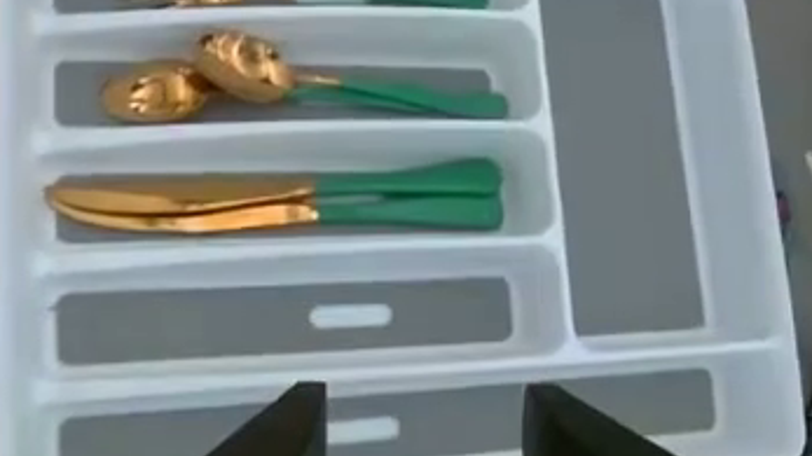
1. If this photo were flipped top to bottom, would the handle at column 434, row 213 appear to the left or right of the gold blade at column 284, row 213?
right
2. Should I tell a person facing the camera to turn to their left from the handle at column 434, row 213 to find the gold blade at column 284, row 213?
no
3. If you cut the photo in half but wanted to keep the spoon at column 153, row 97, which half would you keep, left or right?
left
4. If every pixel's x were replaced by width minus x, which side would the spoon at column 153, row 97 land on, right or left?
right
